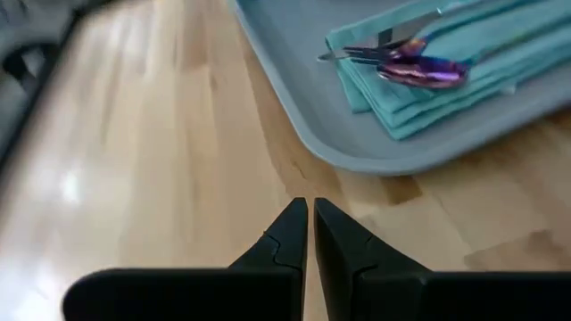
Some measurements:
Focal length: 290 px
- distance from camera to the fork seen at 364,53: 9.6 in
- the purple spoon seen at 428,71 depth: 8.1 in
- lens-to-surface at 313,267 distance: 6.9 in
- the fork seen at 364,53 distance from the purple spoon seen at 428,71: 2.3 in
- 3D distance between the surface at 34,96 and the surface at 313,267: 21.2 in
